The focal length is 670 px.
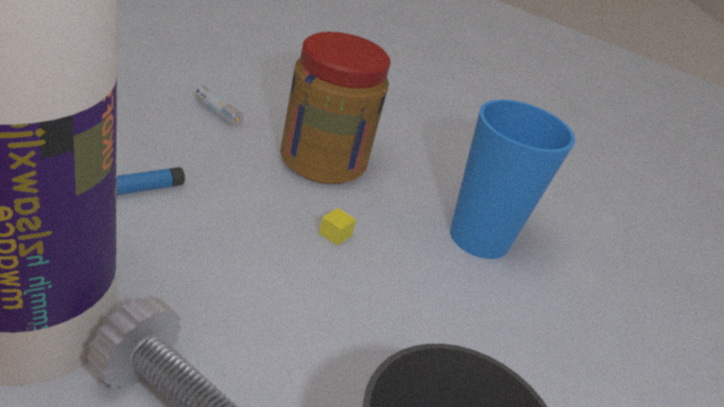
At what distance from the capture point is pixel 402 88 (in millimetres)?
709

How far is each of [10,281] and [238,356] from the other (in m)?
0.133

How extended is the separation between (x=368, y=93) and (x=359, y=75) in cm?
1.8

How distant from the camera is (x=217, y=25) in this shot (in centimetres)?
73.4

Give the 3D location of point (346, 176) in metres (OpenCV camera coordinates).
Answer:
(-0.012, -0.021, 0.532)

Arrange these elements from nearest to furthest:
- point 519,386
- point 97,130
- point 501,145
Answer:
point 97,130
point 519,386
point 501,145

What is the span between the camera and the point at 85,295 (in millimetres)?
327

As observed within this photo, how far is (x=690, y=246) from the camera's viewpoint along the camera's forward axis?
58.2cm

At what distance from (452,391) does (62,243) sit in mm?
194

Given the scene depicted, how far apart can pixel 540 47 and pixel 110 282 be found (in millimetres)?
714

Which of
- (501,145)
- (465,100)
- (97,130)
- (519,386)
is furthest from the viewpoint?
(465,100)

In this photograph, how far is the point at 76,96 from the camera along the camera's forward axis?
261 millimetres

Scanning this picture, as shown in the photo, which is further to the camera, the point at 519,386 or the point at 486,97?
the point at 486,97

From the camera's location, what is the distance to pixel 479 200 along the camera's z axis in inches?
18.71

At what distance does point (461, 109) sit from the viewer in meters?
0.699

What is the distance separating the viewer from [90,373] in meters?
0.351

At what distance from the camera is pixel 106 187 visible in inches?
12.09

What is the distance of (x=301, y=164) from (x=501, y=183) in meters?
0.158

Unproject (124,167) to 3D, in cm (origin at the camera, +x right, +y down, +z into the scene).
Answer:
(-17.7, -2.7, 49.7)

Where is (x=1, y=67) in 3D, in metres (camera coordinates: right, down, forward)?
(-0.128, -0.048, 0.236)

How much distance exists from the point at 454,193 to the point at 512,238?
0.278ft

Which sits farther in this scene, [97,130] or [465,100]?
[465,100]
